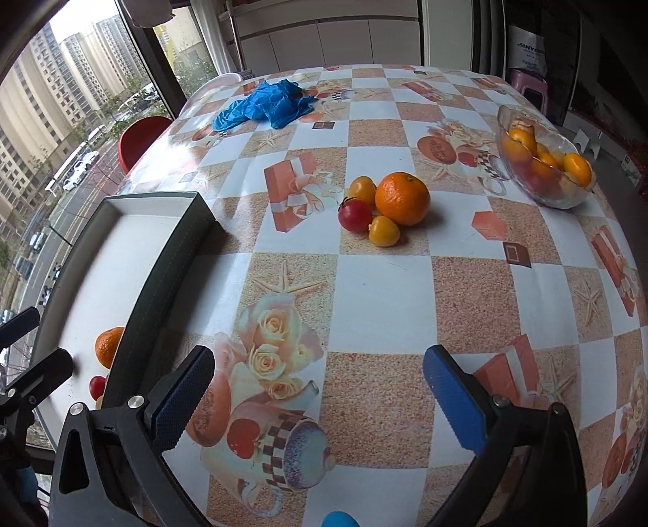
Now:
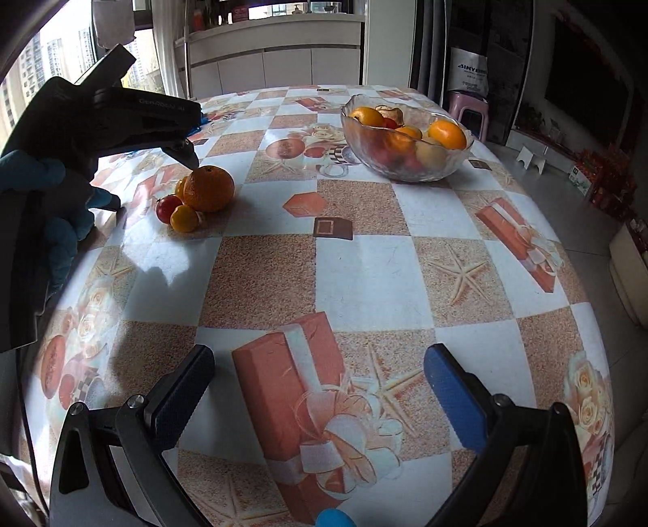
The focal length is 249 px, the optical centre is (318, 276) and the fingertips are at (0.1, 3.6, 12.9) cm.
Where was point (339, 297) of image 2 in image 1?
[532, 321]
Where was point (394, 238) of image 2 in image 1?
[554, 267]
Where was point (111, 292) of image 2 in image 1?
[298, 316]
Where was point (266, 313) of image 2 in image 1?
[492, 337]
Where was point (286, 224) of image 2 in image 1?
[483, 247]
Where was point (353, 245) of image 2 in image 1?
[533, 273]
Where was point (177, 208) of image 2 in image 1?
[376, 219]
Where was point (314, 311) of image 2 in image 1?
[520, 334]
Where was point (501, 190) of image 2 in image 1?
[604, 217]
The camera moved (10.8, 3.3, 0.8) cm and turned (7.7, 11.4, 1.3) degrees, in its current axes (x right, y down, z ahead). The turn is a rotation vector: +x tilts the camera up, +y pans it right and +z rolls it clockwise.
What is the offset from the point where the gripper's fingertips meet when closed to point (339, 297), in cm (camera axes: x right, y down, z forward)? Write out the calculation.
Match in image 1: (532, 321)
Lens distortion: too large to triangulate
Depth ≈ 13.1 cm
Right of the camera = (x - centre x) × depth / focal length = (339 - 318) × 13.1 / 249 = 1.1 cm
Down from the camera = (y - centre y) × depth / focal length = (297 - 276) × 13.1 / 249 = 1.1 cm
Offset = (right, down, depth) - fingertips = (1.1, 1.1, 13.1) - (0.1, 3.6, 12.9) = (1.0, -2.5, 0.2) cm
Between the fingers? no
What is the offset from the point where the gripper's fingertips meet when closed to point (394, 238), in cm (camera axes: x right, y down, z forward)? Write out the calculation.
Match in image 1: (554, 267)
Lens distortion: too large to triangulate
Depth ≈ 15.6 cm
Right of the camera ≈ 5.0 cm
Down from the camera ≈ -2.5 cm
Offset = (right, down, depth) - fingertips = (5.0, -2.5, 15.6) - (0.1, 3.6, 12.9) = (4.9, -6.1, 2.7) cm
Between the fingers? no
